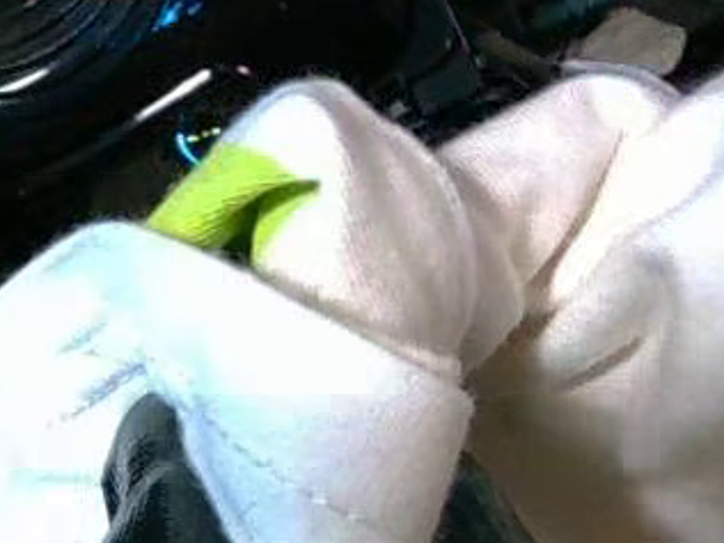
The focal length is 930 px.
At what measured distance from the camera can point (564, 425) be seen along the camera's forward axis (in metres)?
0.10

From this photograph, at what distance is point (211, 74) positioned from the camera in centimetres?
72.8

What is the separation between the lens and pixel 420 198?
76mm

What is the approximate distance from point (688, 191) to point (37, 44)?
0.71 m

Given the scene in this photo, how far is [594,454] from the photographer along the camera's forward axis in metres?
0.10

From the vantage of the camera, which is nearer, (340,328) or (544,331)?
(340,328)

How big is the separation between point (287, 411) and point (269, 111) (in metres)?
0.03

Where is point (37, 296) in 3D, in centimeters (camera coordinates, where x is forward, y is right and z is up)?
(9.9, -3.6, -0.3)

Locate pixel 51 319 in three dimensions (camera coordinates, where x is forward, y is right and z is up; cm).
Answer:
(9.7, -3.4, -0.5)

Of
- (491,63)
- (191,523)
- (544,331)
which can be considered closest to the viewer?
(191,523)

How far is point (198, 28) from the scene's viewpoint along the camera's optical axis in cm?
71.5

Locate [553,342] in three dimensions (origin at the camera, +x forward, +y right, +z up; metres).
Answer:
(0.103, 0.020, -0.008)

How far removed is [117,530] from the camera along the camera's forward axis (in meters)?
0.06

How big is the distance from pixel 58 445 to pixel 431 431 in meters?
0.06

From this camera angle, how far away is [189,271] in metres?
0.07

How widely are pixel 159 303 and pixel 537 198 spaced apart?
0.154ft

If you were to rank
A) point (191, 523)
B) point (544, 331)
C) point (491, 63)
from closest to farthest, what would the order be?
point (191, 523) < point (544, 331) < point (491, 63)

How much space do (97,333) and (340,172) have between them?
0.03 meters

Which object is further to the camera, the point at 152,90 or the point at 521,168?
the point at 152,90

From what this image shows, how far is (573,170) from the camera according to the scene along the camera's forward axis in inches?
4.20

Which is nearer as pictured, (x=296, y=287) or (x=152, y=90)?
(x=296, y=287)

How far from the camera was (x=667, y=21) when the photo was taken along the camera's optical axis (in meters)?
1.07
